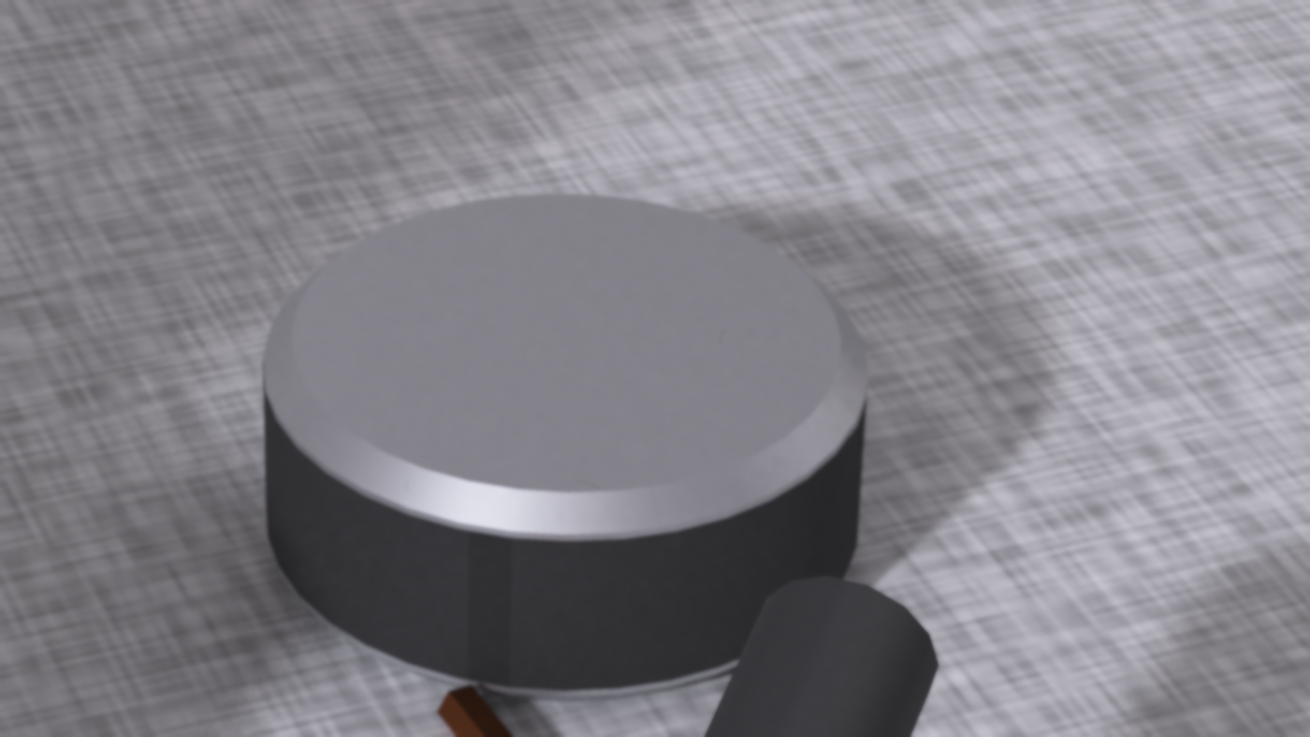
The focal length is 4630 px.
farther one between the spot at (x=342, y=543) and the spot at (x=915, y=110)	The spot at (x=915, y=110).
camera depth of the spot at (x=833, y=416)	63.6 cm.
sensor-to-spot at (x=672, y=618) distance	62.6 cm.
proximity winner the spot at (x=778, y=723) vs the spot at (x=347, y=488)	The spot at (x=778, y=723).
